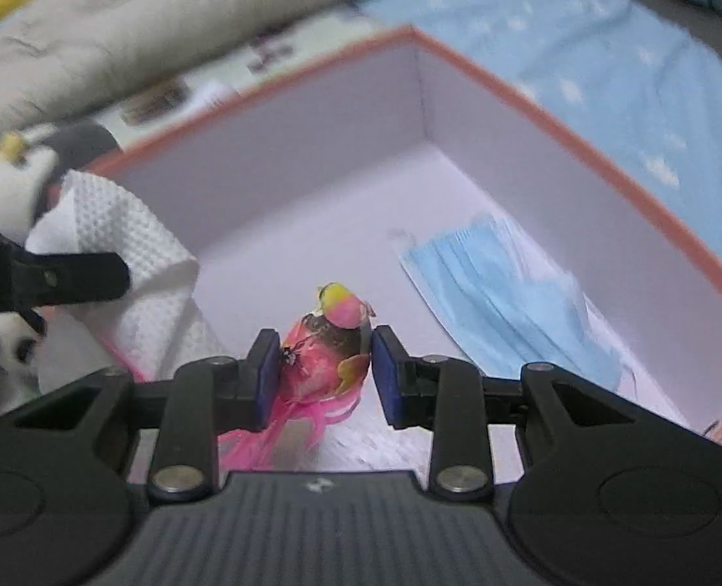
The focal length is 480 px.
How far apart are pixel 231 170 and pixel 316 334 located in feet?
0.842

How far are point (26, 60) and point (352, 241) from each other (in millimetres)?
719

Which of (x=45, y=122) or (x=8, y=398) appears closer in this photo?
(x=8, y=398)

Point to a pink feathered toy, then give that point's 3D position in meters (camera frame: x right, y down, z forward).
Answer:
(324, 349), at (-0.010, 0.016, 0.138)

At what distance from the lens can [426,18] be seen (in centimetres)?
55.0

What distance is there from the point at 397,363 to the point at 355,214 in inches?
11.48

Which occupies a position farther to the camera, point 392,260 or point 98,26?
point 98,26

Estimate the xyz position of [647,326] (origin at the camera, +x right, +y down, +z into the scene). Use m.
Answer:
(0.171, 0.026, 0.253)

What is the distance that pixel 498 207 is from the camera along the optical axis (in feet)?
1.200

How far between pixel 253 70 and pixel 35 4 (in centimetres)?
74.7

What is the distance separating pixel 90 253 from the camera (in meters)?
0.160

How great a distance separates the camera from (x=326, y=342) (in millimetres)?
139

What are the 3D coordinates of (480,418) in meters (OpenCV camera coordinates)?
(0.020, 0.021, 0.077)

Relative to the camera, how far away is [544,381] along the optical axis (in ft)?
0.291

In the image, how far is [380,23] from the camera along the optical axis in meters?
0.559

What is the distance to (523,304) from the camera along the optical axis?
0.944ft

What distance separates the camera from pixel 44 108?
1.638 feet

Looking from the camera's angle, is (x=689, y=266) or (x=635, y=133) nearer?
(x=689, y=266)
